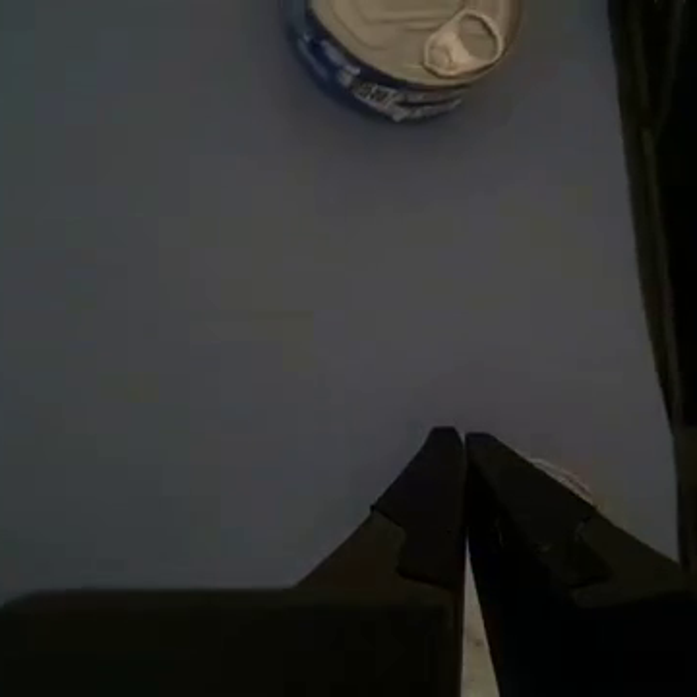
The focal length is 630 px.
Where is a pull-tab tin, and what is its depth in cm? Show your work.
Pixel: (395, 55)
Endpoints: (304, 60), (500, 60)
Size in pixels = 500 - 304 = 196 px
Physical size ≈ 6.9 cm
Distance = focal length · physical size / size in pixels = 630 · 6.9 / 196 = 22.2 cm
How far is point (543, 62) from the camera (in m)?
0.261
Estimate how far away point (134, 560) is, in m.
0.196
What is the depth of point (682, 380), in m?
0.273
